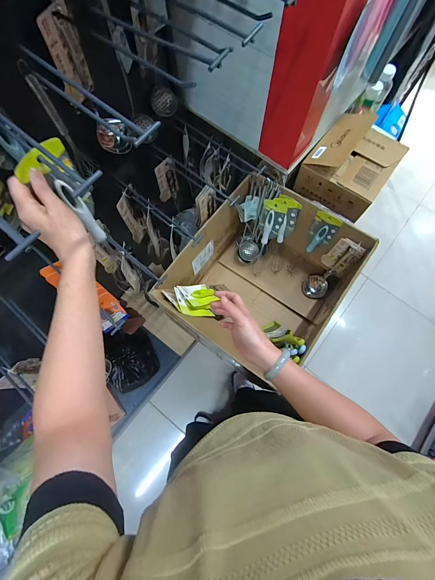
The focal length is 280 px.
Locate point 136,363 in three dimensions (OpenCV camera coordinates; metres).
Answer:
(-0.331, 0.302, 1.144)

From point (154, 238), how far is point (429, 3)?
3.454 feet

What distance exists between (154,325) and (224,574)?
3.578 feet

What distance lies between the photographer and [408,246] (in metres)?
1.503

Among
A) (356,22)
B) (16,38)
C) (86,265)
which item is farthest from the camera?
(356,22)

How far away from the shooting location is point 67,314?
35.2 centimetres

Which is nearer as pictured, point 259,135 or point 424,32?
point 259,135

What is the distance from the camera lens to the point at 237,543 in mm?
204

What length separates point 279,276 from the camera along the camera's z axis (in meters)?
1.006

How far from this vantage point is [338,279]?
2.939ft

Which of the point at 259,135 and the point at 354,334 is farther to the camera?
the point at 354,334

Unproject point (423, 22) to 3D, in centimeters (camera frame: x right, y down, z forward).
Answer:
(62.3, -80.8, 84.4)

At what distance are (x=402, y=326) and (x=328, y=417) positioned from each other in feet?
4.022

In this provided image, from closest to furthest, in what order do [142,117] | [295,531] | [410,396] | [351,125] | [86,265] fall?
[295,531] → [86,265] → [142,117] → [351,125] → [410,396]

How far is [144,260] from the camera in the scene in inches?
39.61

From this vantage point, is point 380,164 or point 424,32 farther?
point 424,32

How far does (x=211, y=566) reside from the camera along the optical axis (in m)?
0.192

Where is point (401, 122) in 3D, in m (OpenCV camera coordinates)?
(0.681, -0.618, 1.031)

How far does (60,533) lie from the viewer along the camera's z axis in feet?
0.714

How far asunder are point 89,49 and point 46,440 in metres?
0.646

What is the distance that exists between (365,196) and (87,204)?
2.165ft

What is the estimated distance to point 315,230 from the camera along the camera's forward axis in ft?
2.720

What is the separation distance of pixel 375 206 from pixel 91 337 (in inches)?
64.69
